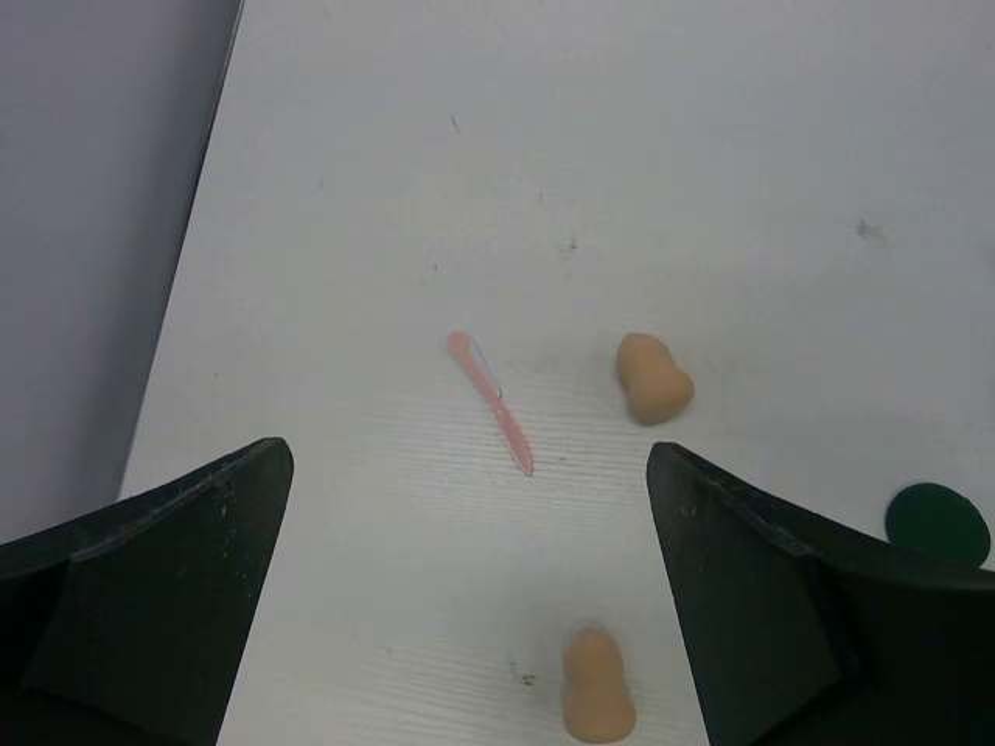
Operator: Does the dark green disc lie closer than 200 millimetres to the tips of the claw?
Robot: No
